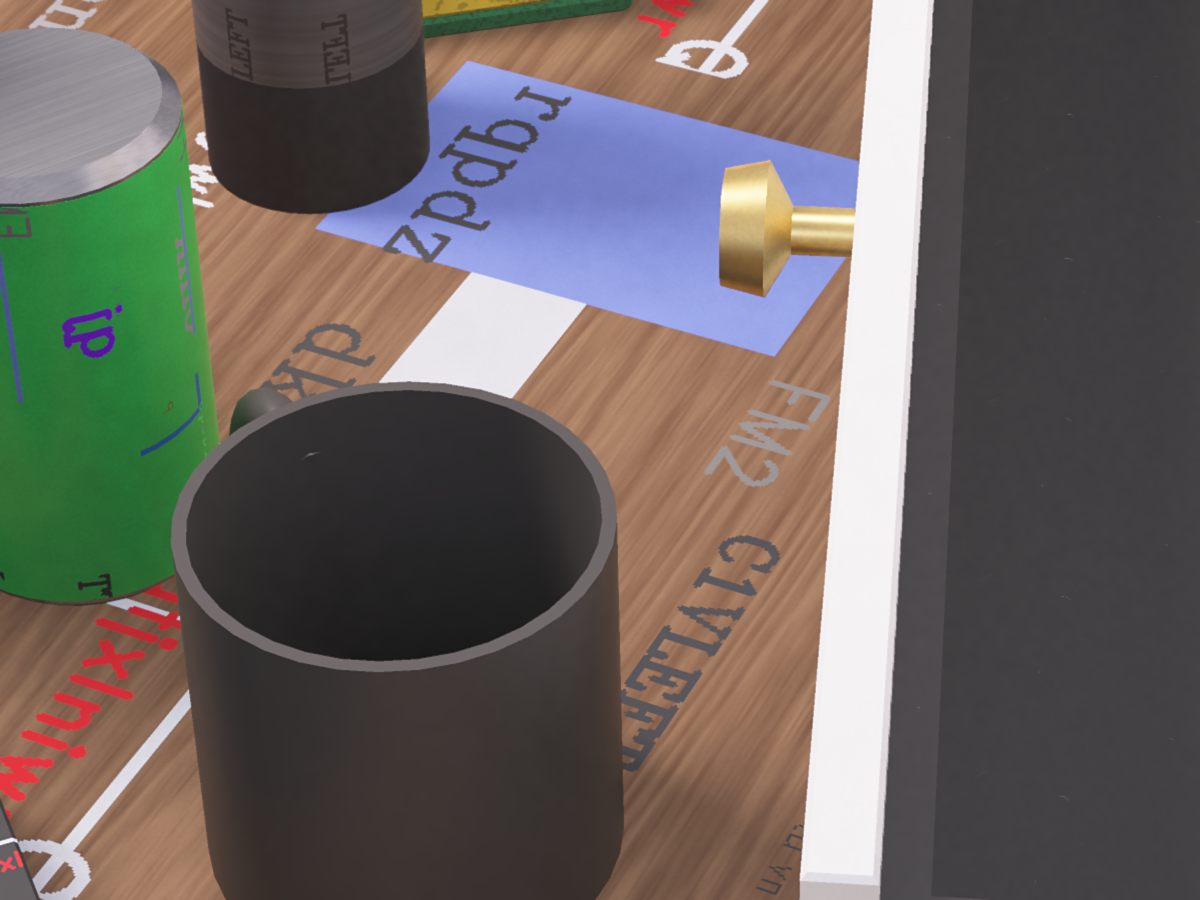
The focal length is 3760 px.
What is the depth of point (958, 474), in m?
0.754
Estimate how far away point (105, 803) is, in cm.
82.5
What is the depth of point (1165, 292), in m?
0.799
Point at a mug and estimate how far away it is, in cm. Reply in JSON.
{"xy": [396, 576], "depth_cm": 82.7}
